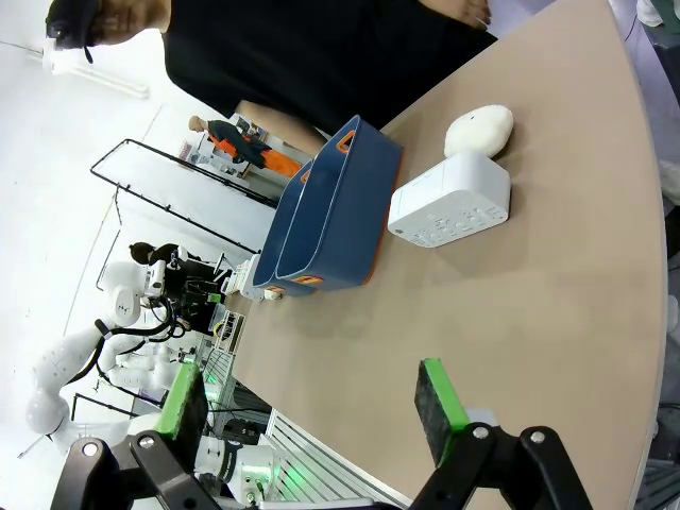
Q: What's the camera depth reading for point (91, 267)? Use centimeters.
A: about 415.3 cm
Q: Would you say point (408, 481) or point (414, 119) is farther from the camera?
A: point (414, 119)
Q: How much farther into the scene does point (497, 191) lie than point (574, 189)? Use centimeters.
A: about 5.1 cm
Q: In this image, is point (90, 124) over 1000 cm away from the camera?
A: no
